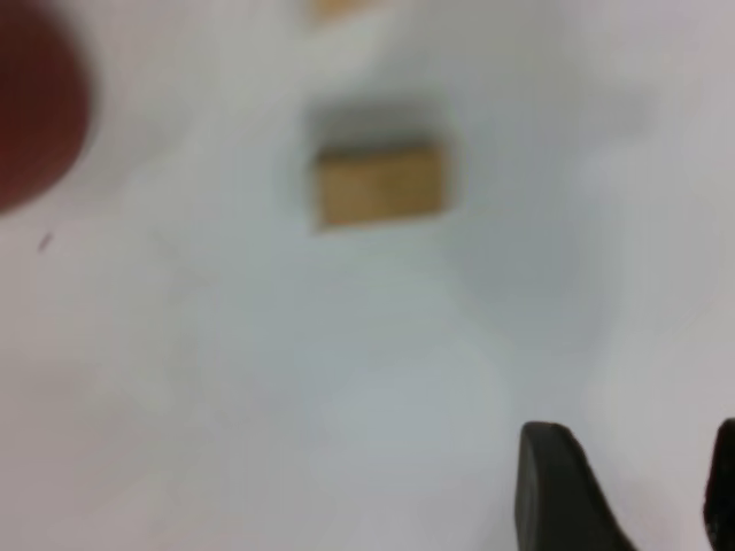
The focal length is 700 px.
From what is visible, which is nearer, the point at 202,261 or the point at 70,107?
the point at 70,107

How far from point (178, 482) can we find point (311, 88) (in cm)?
24.0

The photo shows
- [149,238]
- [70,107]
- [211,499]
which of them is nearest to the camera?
[70,107]

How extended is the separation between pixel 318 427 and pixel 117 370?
116mm

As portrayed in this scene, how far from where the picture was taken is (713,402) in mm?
402

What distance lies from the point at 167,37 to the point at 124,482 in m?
0.252

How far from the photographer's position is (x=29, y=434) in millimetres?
400

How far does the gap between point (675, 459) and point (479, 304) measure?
15.8 cm

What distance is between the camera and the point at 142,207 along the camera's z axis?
35.2 centimetres

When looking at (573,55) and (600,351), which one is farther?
(600,351)

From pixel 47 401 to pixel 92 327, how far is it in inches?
2.14

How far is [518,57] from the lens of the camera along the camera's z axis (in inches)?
12.74

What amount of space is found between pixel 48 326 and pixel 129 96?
13.4 cm

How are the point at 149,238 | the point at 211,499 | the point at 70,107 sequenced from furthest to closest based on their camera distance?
1. the point at 211,499
2. the point at 149,238
3. the point at 70,107

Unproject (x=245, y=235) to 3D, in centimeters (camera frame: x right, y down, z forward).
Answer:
(-6.0, -2.3, 35.9)

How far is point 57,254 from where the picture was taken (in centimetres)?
36.1

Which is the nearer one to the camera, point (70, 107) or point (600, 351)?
point (70, 107)

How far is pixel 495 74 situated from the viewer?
0.327 meters

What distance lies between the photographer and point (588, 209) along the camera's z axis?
0.355 metres

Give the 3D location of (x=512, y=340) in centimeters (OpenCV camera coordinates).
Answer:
(8.3, 3.2, 38.4)

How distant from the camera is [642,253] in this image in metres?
0.366

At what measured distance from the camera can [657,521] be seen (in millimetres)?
430

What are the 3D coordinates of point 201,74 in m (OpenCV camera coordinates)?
(-0.074, -0.096, 0.326)
